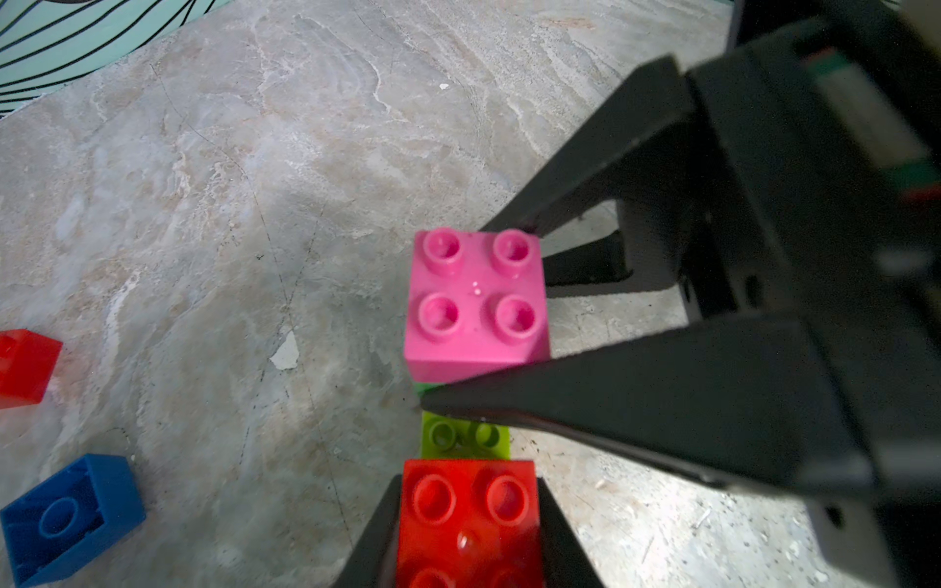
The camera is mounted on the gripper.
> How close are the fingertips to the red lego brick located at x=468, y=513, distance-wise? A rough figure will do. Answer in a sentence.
The Euclidean distance from the gripper fingertips to the red lego brick located at x=468, y=513 is 0.02 metres.
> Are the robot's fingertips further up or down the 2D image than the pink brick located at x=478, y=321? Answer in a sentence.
The robot's fingertips are further down in the 2D image.
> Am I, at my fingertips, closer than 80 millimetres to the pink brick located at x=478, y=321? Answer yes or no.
yes
